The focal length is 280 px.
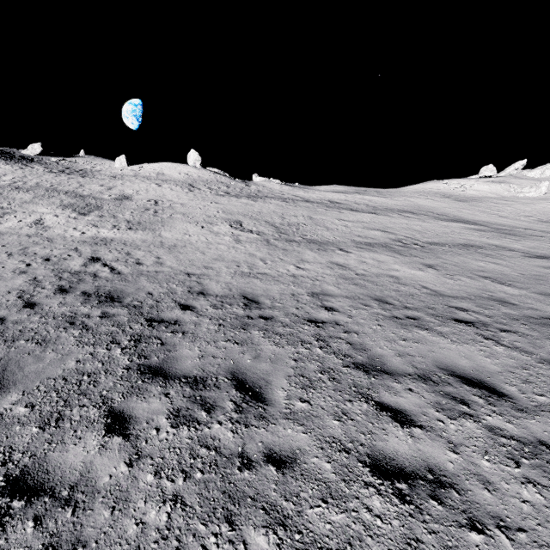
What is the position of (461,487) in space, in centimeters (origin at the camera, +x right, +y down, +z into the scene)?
(216, 246, 318)

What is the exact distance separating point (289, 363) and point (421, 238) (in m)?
17.7

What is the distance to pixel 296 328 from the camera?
6.84 m

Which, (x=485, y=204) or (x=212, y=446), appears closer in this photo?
(x=212, y=446)

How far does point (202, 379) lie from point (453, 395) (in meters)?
4.32

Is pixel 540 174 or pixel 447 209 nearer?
pixel 447 209

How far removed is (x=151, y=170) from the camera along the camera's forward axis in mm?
46500

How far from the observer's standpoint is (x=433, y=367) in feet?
17.9

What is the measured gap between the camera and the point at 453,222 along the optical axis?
27031mm

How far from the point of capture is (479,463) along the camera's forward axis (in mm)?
3480

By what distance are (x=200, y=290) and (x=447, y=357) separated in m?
7.11

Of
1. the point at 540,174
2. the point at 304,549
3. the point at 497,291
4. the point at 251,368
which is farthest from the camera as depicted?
the point at 540,174

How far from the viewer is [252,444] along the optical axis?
11.9ft

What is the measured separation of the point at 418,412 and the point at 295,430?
1994 mm

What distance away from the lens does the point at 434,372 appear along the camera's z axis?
17.4 feet

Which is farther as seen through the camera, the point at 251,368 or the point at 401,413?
the point at 251,368

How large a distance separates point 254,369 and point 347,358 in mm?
1925

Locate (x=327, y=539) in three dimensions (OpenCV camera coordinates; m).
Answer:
(0.51, 2.54, 2.65)

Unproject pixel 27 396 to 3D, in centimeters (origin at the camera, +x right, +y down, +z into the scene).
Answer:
(-384, 188, 426)

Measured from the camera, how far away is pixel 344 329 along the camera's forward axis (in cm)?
689

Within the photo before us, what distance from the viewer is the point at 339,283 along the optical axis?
10.5 metres

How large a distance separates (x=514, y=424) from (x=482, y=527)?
198cm

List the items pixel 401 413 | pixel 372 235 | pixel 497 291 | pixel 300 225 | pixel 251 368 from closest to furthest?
1. pixel 401 413
2. pixel 251 368
3. pixel 497 291
4. pixel 372 235
5. pixel 300 225
